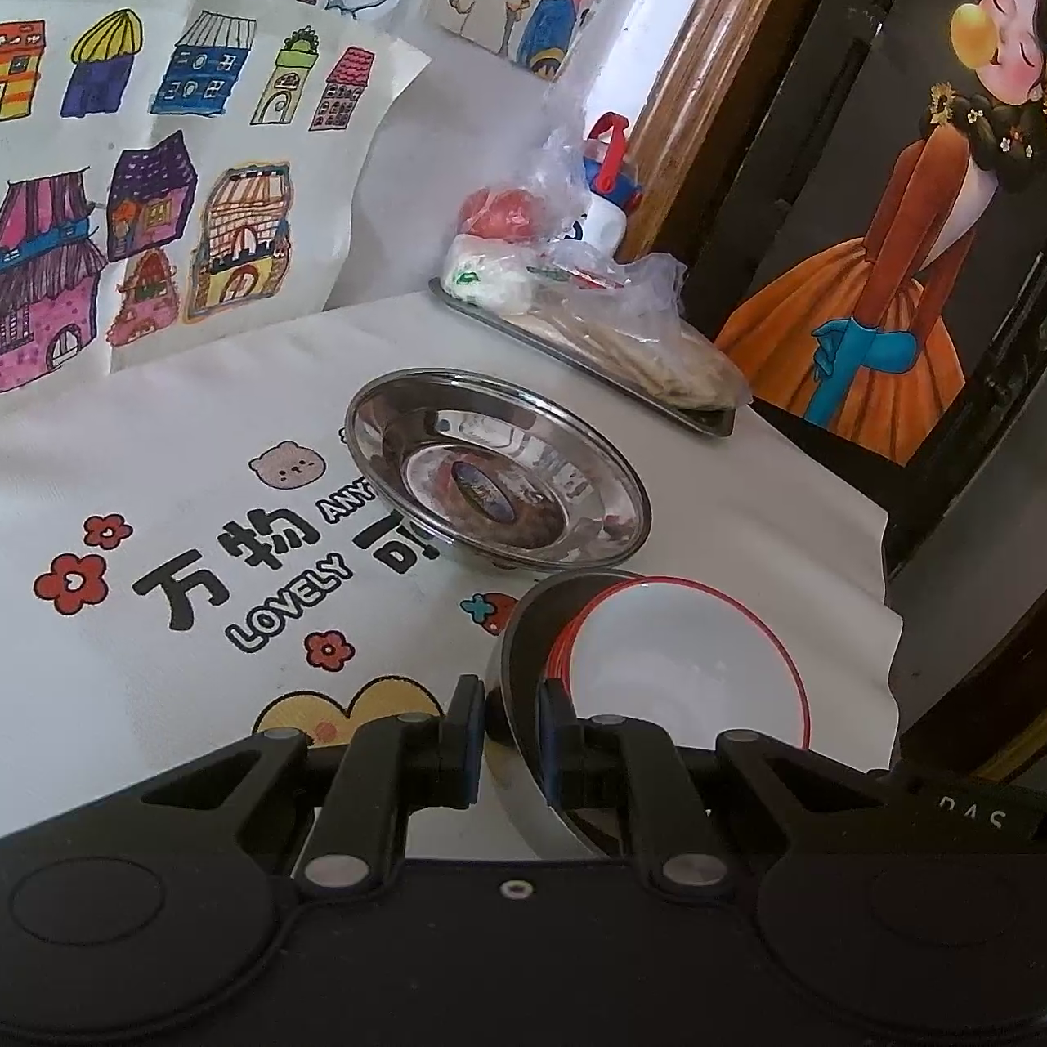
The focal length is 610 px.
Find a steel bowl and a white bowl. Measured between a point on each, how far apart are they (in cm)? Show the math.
Steel bowl: at (480, 458), depth ≈ 34.3 cm
White bowl: at (671, 654), depth ≈ 20.0 cm
Gap across the image ≈ 11.3 cm
Depth gap = 34.3 − 20.0 = 14.3 cm
Straight-line distance = √(gap across the image² + depth gap²) = √(11.3² + 14.3²) = 18.2 cm
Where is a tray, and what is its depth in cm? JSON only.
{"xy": [716, 421], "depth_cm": 52.5}
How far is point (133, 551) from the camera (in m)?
0.216
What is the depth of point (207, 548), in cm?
23.4
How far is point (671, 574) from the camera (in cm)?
34.6
